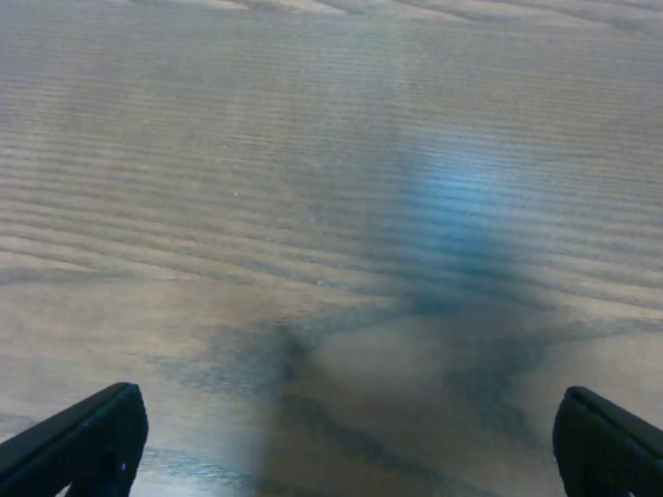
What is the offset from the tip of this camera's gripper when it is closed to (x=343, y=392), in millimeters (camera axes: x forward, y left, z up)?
(79, -2, -22)

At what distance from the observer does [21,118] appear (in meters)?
0.242

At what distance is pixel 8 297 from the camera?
0.646 feet

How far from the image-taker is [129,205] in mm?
215

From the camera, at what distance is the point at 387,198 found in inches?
8.33

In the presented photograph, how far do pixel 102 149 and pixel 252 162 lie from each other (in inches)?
3.04

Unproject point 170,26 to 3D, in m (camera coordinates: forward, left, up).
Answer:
(0.269, 0.096, 0.132)

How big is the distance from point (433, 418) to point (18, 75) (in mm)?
283

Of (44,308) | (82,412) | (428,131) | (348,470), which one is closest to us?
(82,412)

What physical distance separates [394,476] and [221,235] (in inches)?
4.85

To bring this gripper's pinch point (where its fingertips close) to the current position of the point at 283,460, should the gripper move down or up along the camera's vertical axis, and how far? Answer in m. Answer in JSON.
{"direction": "down", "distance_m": 0.044}

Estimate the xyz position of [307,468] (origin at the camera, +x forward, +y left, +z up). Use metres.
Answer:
(0.163, 0.009, -0.080)

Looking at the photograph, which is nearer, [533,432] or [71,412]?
[71,412]

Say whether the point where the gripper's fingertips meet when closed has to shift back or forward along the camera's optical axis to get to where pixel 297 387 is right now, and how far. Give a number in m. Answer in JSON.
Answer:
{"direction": "forward", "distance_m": 0.080}

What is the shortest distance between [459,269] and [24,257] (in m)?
0.195

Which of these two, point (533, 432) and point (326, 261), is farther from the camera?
point (326, 261)

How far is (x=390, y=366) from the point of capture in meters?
0.177

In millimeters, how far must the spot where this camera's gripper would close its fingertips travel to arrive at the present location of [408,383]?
86

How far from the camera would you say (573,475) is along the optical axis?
8.6 cm

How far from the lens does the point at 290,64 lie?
25.2 cm

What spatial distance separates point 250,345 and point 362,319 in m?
0.047

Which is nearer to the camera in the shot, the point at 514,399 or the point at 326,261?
the point at 514,399

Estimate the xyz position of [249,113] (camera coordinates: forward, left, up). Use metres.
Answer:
(0.237, 0.043, 0.071)

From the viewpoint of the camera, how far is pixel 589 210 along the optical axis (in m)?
0.204

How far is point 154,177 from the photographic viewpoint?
0.728 feet

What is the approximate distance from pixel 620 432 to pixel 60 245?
22.1 cm

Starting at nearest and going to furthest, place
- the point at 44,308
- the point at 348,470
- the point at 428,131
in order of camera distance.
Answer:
the point at 348,470
the point at 44,308
the point at 428,131
